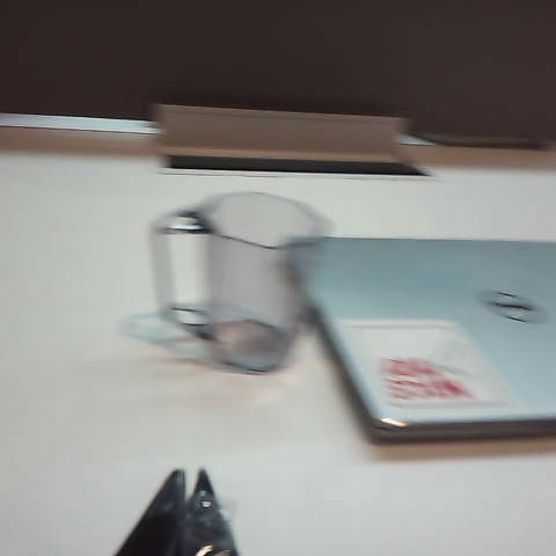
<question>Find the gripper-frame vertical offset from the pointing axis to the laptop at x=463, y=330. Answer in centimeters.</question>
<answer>Move 14.3 centimeters down.</answer>
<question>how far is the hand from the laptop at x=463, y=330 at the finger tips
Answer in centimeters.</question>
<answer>34.3 centimeters in a straight line.</answer>
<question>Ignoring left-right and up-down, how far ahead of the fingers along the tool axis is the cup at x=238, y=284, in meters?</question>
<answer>About 0.211 meters, forward only.</answer>
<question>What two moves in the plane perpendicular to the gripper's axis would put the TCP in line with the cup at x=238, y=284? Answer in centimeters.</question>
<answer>Move the gripper 0.5 centimeters right and 7.7 centimeters down.</answer>
